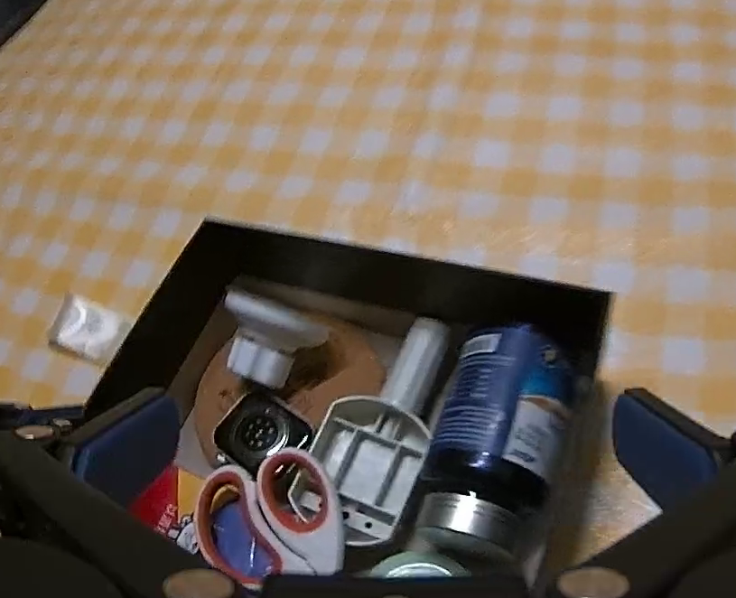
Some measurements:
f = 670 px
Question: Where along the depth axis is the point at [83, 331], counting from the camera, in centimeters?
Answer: The depth is 38cm.

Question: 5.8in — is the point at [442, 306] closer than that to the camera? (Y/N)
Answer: N

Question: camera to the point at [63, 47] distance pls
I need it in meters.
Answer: Estimated at 0.57m.

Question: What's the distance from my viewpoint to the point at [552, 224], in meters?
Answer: Close to 0.35m.

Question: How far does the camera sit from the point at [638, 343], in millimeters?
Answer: It's 303mm away.

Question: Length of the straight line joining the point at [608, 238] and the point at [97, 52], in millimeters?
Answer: I'd say 473mm.

